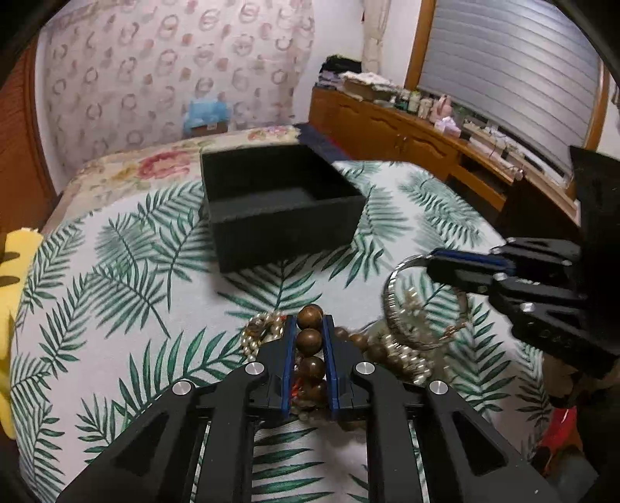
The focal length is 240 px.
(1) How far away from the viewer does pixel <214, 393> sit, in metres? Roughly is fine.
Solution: 0.07 metres.
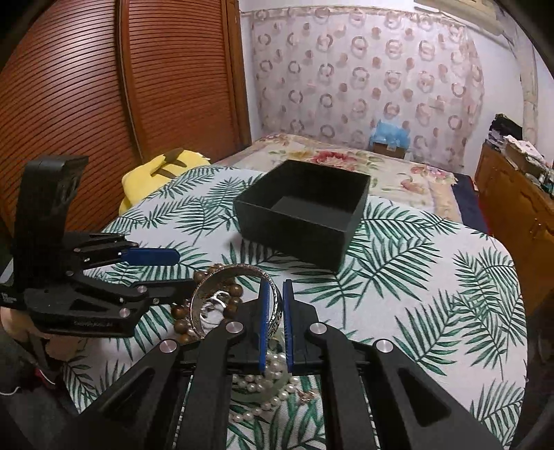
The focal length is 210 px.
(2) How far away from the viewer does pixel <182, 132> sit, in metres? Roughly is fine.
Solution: 0.92 metres.
